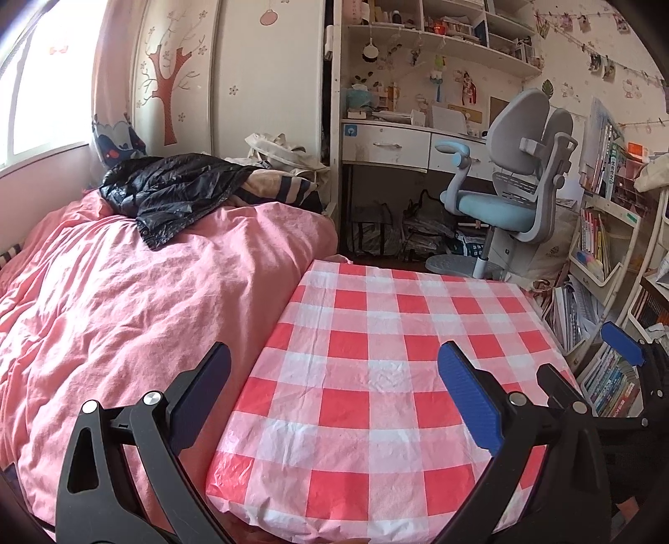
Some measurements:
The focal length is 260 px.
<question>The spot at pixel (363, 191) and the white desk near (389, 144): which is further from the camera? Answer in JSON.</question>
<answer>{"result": "spot at pixel (363, 191)"}</answer>
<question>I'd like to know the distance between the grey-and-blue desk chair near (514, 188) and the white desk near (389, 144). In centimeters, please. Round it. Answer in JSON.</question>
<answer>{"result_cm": 60}</answer>
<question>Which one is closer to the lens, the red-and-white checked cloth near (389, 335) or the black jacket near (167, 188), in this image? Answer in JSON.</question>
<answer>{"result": "red-and-white checked cloth"}</answer>
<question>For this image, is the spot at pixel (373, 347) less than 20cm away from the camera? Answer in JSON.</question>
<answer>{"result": false}</answer>
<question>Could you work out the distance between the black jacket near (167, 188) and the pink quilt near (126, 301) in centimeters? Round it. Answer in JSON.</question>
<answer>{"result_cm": 49}</answer>
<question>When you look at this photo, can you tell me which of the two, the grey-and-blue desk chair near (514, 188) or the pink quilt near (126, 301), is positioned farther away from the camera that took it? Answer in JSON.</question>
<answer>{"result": "grey-and-blue desk chair"}</answer>
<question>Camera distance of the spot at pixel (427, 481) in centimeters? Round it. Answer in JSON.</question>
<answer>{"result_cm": 18}</answer>
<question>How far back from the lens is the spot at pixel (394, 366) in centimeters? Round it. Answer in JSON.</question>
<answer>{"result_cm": 32}</answer>
